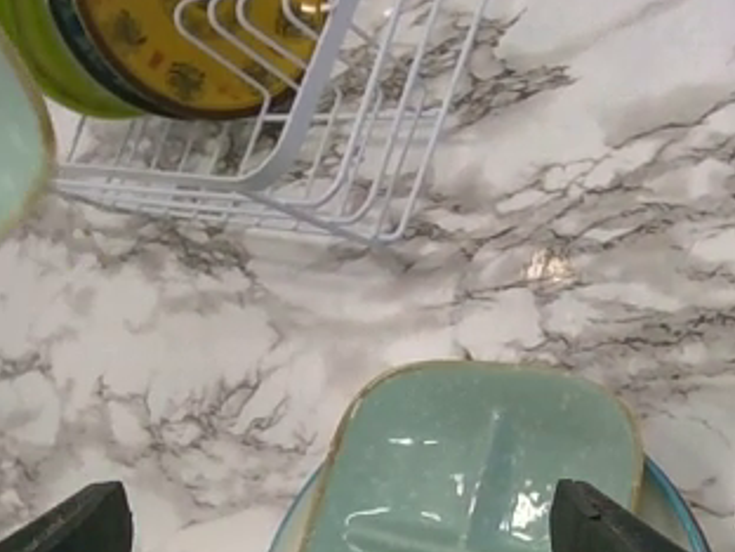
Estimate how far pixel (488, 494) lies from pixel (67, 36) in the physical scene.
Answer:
33.3 centimeters
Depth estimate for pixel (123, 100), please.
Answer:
52.7 centimeters
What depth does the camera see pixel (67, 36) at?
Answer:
50.4 centimeters
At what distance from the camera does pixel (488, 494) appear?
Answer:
34.0 centimeters
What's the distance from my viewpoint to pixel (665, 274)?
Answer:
36.4 centimeters
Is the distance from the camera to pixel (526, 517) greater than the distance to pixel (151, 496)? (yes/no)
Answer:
no
